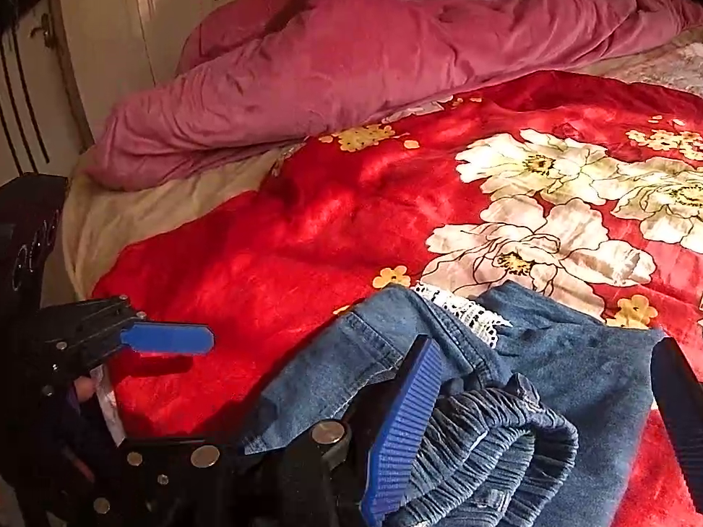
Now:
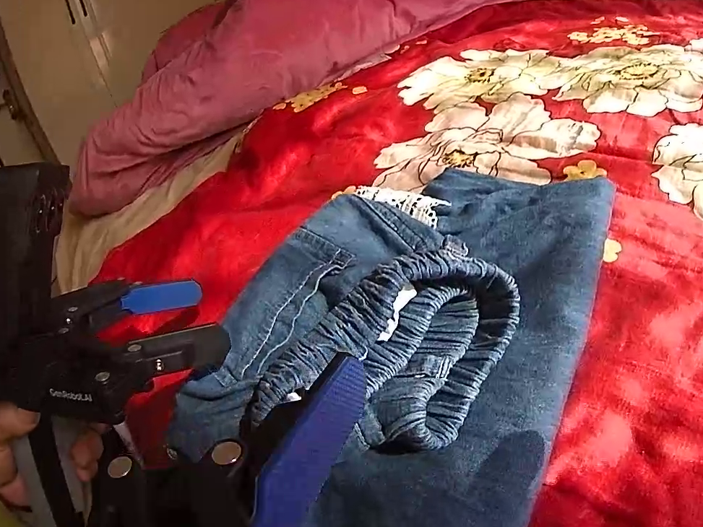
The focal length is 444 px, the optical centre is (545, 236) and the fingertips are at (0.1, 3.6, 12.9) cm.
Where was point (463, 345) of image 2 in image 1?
[519, 477]
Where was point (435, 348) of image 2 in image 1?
[497, 481]
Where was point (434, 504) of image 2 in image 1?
out of view
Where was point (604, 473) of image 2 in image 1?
out of view
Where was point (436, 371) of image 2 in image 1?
[498, 504]
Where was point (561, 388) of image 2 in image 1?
out of view
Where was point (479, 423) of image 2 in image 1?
out of view
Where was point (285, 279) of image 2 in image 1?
[341, 375]
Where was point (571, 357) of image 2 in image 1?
[615, 503]
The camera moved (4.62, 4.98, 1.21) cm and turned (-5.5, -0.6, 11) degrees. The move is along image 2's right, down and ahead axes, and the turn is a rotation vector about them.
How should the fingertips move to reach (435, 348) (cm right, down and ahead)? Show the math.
Same point in image 1: (497, 481)
Lens distortion: noticeable, but triangulation still works here
Without the rotation = (497, 481) rotated by (5.5, 0.6, -11) degrees = (545, 432)
Disparity in x = 545 - 435 = 110 px
Pixels from centre = 545 - 545 = 0 px
Depth = (focal length × move right - pixels from centre × move ahead) / disparity = (444 × 4.62 - 0 × 1.21) / 110 = (2051.28 - 0) / 110 = 2051.28 / 110 = 18.6 cm
Right of the camera ≈ -4.8 cm
Down from the camera ≈ 4.9 cm
From the fingertips = (right, down, depth) - fingertips = (-4.8, 4.9, 18.6) - (0.1, 3.6, 12.9) = (-4.9, 1.3, 5.7) cm
If I closed now, would that point be between the fingertips? no
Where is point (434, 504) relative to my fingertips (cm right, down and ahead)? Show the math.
Same point in image 1: out of view, so can't triangulate
Depth ≈ 13.7 cm
Right of the camera ≈ -4.1 cm
Down from the camera ≈ 9.8 cm
From the fingertips = (right, down, depth) - fingertips = (-4.1, 9.8, 13.7) - (0.1, 3.6, 12.9) = (-4.2, 6.2, 0.8) cm
If I closed now, would that point be between the fingertips? no
